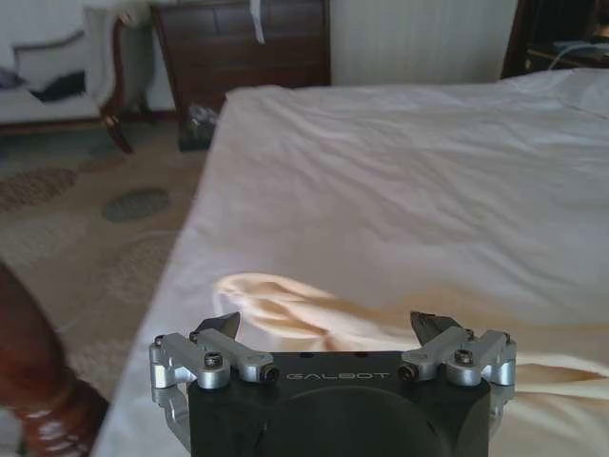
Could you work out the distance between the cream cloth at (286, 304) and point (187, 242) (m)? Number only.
0.31
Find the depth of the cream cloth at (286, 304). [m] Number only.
0.37
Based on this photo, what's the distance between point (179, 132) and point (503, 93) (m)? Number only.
2.17
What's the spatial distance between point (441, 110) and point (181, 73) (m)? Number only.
2.11
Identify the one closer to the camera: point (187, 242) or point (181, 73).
point (187, 242)
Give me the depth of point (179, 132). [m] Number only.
2.73
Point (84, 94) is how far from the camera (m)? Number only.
2.46
